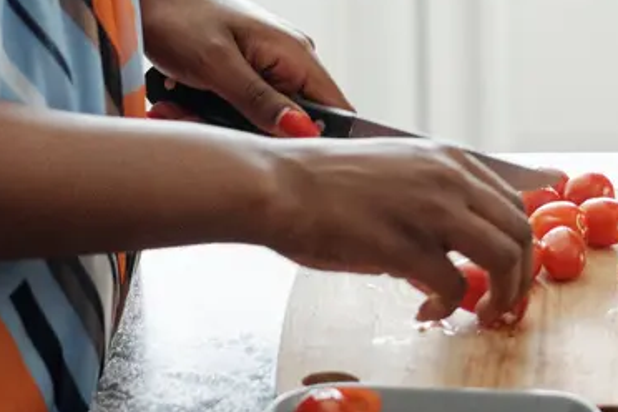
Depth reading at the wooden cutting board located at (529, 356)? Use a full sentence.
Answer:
From where the picture was taken, the wooden cutting board located at (529, 356) is about 179 centimetres away.
